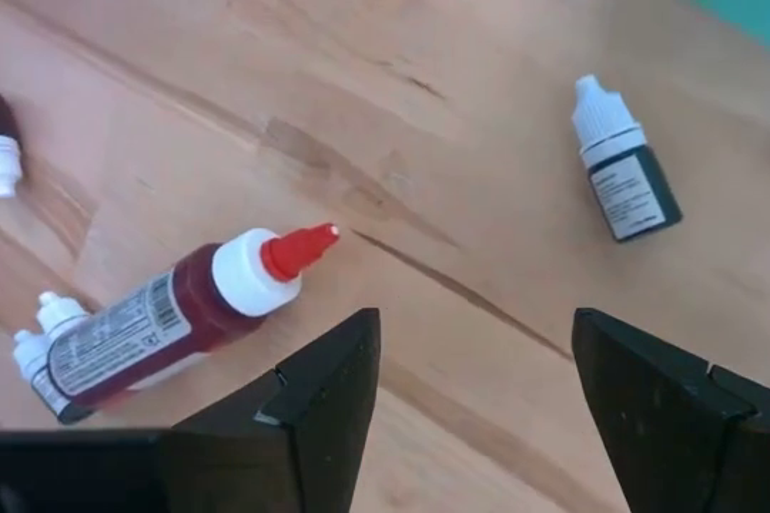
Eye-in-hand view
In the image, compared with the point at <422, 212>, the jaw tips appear lower.
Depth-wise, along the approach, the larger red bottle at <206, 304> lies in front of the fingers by 4.0cm.
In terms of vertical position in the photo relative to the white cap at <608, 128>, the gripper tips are further down.
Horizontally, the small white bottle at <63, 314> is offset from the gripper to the left.
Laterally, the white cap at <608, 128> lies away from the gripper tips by 3.5cm to the right.
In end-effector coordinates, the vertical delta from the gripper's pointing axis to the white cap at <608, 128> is 4.4cm up.
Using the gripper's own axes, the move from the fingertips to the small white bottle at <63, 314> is 17.3cm to the left, 3.6cm down and 7.8cm forward.
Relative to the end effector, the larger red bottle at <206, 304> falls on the left.
